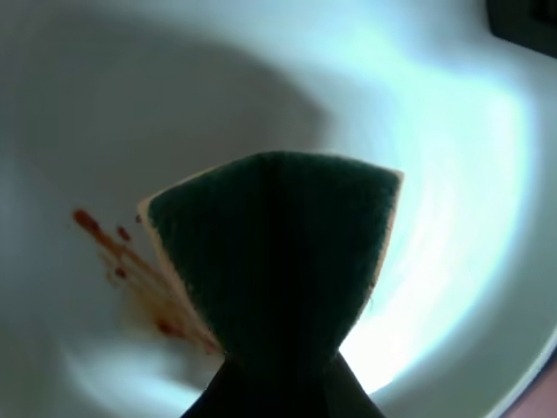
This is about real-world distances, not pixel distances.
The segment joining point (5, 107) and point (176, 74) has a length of 0.043m.
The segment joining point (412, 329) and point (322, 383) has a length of 0.074m.
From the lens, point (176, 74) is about 0.102m away.
